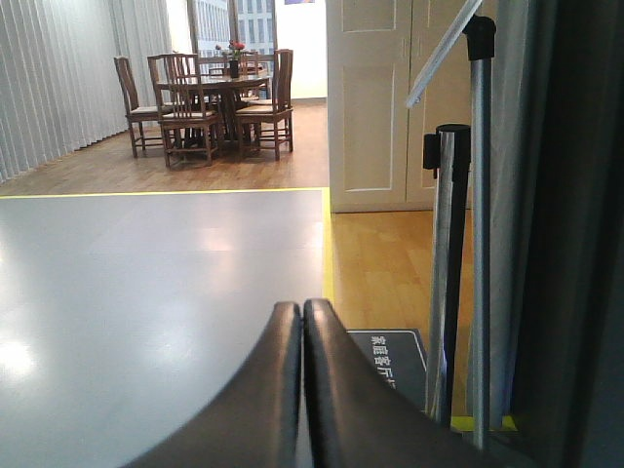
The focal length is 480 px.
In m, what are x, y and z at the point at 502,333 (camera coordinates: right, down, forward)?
(0.492, 0.295, 1.180)

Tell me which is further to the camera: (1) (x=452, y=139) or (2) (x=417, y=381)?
(2) (x=417, y=381)

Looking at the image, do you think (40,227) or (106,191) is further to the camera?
(106,191)

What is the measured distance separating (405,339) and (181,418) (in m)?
0.810

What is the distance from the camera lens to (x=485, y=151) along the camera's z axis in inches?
26.16

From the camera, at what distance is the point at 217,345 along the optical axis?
5.896 ft

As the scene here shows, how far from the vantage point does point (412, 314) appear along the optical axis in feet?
6.310

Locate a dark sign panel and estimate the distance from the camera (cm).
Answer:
(388, 362), 163.8 cm

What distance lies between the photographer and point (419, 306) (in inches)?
77.90

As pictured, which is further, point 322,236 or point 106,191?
point 106,191

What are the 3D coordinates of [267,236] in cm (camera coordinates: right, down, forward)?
(-19.1, 14.0, 281.8)

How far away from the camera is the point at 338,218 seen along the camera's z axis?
3037 millimetres

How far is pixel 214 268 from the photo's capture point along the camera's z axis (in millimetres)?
2444

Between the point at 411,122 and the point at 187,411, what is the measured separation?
2.141 meters

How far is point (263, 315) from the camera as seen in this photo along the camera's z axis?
1.979 meters

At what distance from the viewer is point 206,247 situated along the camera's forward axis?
2.706 metres

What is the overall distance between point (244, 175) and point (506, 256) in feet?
10.394

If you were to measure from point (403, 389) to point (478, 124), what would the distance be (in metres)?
1.088
